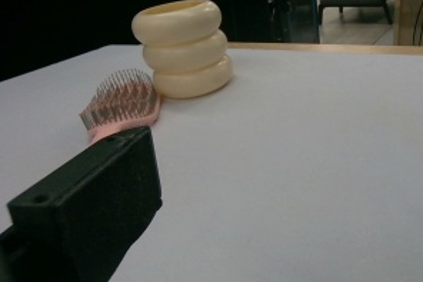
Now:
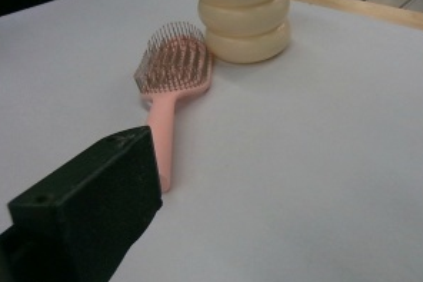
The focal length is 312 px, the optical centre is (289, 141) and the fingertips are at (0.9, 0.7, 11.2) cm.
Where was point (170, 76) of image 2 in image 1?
[117, 111]
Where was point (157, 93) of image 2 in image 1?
[104, 125]
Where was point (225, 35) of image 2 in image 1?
[169, 73]
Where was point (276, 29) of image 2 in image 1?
[217, 63]
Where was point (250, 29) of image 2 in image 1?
[192, 64]
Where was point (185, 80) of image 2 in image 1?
[131, 113]
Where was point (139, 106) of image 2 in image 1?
[85, 142]
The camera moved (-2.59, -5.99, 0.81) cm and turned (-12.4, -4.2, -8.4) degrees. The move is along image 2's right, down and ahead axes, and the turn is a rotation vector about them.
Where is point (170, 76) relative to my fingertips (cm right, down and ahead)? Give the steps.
Match in image 1: (117, 111)
Lens distortion: small
Without the rotation = (117, 111) rotated by (12.4, 4.2, 8.4) degrees = (149, 19)
Disparity in y = 19 - 76 = -57 px
Pixels from centre = 19 - 141 = -122 px
Depth = (focal length · move down - pixels from centre · move ahead) / disparity = (312 · (-5.99) - (-122) · 0.81) / (-57) = (-1868.88 - (-98.82)) / (-57) = -1770.06 / (-57) = 31.1 cm
Right of the camera = (x - centre x) · depth / focal length = (170 - 289) · 31.1 / 312 = -11.9 cm
Down from the camera = (y - centre y) · depth / focal length = (76 - 141) · 31.1 / 312 = -6.5 cm
Offset = (right, down, depth) - fingertips = (-11.9, -6.5, 31.1) - (0.9, 0.7, 11.2) = (-12.8, -7.2, 19.9) cm
If I closed now, would that point be between the fingertips? no
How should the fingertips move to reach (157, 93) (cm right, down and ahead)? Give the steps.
Match in image 1: (104, 125)
Lens distortion: small
Without the rotation = (104, 125) rotated by (12.4, 4.2, 8.4) degrees = (136, 32)
Disparity in y = 32 - 93 = -61 px
Pixels from centre = 32 - 141 = -109 px
Depth = (focal length · move down - pixels from centre · move ahead) / disparity = (312 · (-5.99) - (-109) · 0.81) / (-61) = (-1868.88 - (-88.29)) / (-61) = -1780.59 / (-61) = 29.2 cm
Right of the camera = (x - centre x) · depth / focal length = (157 - 289) · 29.2 / 312 = -12.4 cm
Down from the camera = (y - centre y) · depth / focal length = (93 - 141) · 29.2 / 312 = -4.5 cm
Offset = (right, down, depth) - fingertips = (-12.4, -4.5, 29.2) - (0.9, 0.7, 11.2) = (-13.3, -5.2, 18.0) cm
If I closed now, would that point be between the fingertips? no
